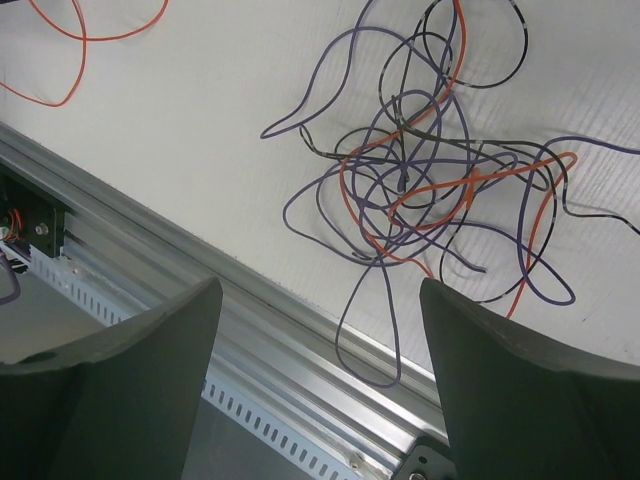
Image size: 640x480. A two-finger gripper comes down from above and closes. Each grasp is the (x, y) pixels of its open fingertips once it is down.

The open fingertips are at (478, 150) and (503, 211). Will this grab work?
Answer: Yes

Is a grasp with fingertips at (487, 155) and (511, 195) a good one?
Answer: Yes

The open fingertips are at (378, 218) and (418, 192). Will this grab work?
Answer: Yes

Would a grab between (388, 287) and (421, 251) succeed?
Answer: No

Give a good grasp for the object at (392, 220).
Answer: [[406, 274], [407, 164]]

